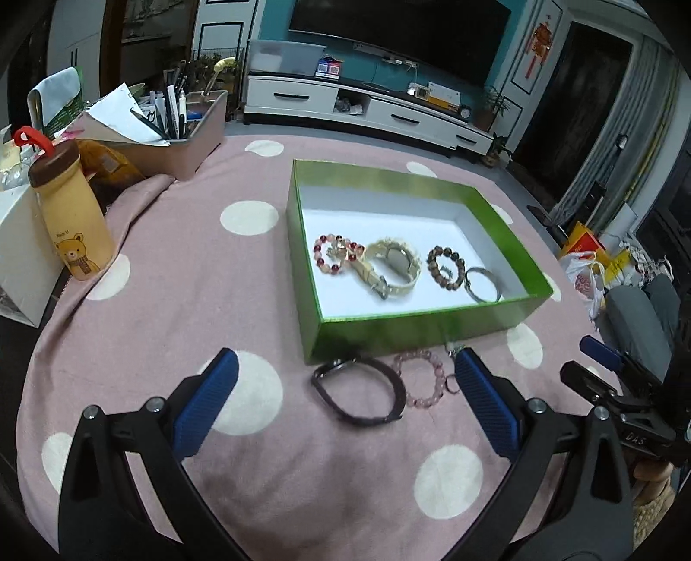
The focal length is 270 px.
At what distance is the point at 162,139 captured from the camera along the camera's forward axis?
26.7cm

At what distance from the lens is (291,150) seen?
444 mm

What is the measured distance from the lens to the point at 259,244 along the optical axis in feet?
0.918

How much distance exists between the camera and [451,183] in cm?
34.6

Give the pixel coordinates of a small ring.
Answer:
(451, 384)

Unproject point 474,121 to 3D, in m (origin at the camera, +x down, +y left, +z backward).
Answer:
(-1.403, -1.193, -1.946)

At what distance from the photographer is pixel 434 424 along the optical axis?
0.633ft

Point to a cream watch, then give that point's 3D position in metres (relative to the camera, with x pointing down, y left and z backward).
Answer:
[393,267], at (-0.007, -0.055, -0.296)

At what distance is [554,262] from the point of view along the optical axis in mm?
450

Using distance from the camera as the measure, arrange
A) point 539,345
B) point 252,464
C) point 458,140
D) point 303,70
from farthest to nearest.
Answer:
point 458,140, point 303,70, point 539,345, point 252,464

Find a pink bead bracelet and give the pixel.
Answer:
(419, 384)

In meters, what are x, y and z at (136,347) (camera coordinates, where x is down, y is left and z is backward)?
(0.063, 0.179, -0.169)

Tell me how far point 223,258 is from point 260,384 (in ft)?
0.451

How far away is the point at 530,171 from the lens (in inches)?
91.52

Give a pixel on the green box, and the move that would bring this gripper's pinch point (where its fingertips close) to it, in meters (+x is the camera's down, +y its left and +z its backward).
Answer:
[414,332], offset (0.012, -0.054, -0.069)

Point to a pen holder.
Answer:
(194, 136)

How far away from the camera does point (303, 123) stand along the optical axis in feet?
5.416

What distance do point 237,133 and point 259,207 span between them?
58.40 inches

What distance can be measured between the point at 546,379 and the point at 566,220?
89.65 inches

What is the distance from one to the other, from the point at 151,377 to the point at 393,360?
0.210 meters

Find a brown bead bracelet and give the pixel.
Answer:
(444,267)

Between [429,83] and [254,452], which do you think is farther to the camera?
[429,83]

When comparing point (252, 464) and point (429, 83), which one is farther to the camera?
point (429, 83)
